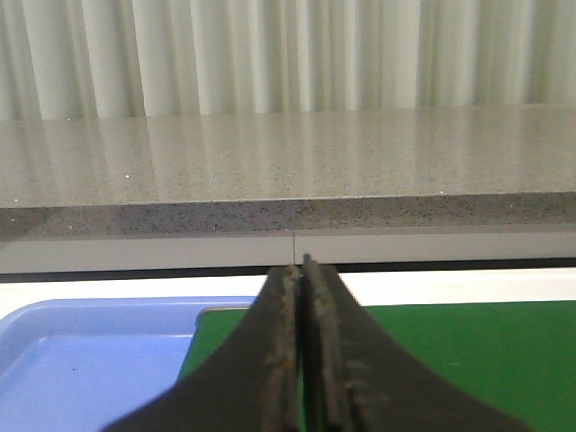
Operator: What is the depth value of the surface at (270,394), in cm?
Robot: I'd say 6.9 cm.
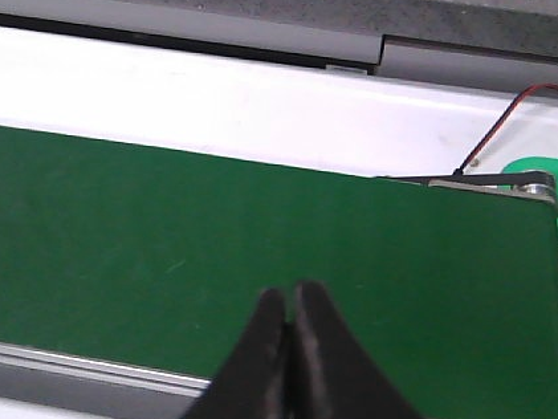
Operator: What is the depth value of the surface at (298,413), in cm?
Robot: I'd say 9.8 cm.
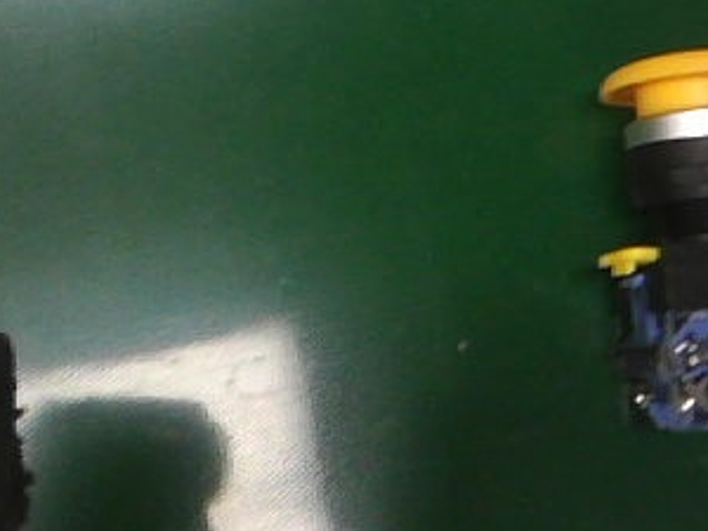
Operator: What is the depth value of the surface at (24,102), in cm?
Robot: I'd say 24.3 cm.
